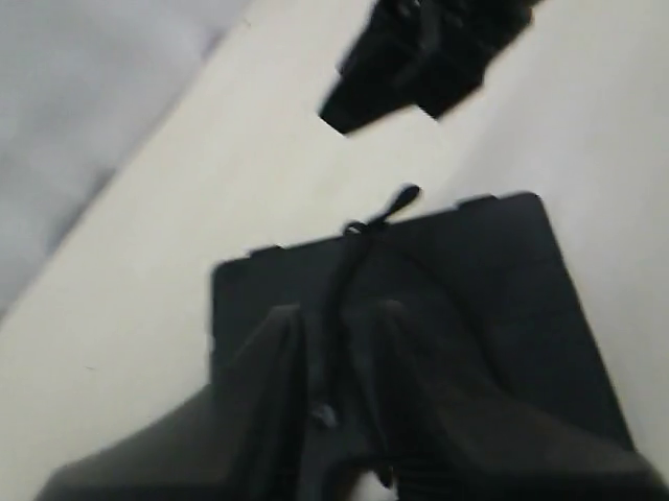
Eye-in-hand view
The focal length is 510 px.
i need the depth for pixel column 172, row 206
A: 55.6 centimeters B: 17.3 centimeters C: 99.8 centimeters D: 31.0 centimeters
A
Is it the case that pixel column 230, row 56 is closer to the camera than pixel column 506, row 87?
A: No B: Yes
A
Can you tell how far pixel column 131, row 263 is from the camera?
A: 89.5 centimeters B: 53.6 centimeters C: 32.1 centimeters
B
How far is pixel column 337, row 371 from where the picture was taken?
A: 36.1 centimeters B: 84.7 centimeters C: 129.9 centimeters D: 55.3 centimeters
A
